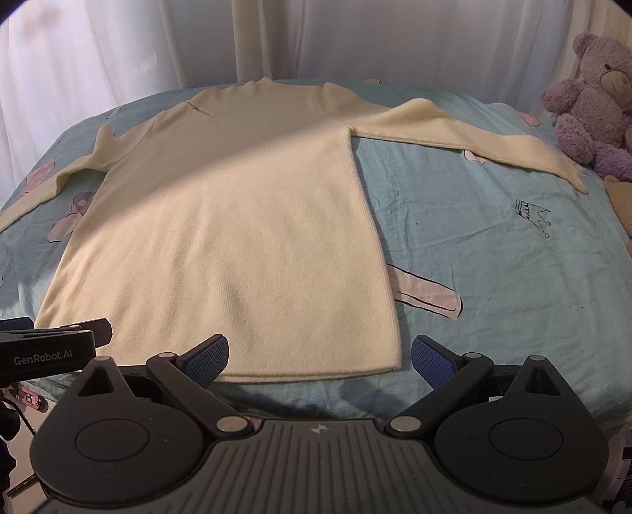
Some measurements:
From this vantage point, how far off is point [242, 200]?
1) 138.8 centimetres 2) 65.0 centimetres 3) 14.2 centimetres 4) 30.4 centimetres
4
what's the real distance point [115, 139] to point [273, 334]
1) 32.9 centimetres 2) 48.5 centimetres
2
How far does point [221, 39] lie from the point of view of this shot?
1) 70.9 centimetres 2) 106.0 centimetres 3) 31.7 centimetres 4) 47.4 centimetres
4
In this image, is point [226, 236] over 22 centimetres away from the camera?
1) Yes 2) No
1
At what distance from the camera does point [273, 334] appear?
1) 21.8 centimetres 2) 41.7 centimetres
1
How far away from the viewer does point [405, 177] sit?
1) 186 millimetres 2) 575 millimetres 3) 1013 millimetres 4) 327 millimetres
4
